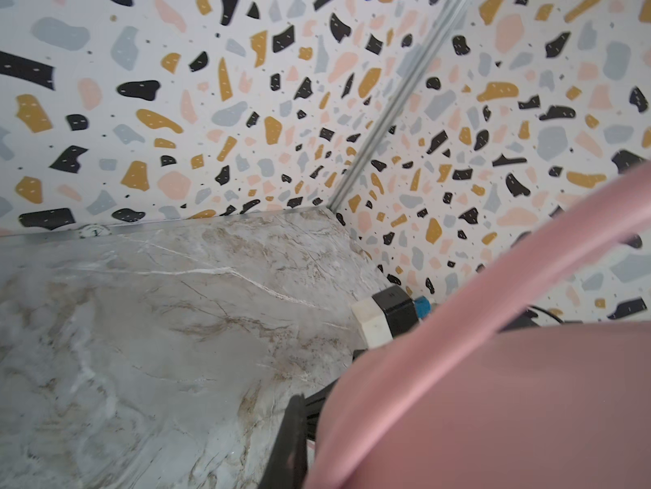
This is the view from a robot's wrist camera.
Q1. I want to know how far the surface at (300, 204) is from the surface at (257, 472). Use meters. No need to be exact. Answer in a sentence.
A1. The segment joining the surface at (300, 204) and the surface at (257, 472) has a length of 0.60 meters.

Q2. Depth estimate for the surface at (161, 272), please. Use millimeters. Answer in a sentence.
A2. In camera coordinates, the surface at (161, 272) has a depth of 427 millimeters.

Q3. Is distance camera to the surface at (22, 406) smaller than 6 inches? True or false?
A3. False.

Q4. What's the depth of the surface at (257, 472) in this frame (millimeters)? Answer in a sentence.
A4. From the viewpoint of this photo, the surface at (257, 472) is 320 millimeters away.

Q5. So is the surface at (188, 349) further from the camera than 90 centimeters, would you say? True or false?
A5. False.

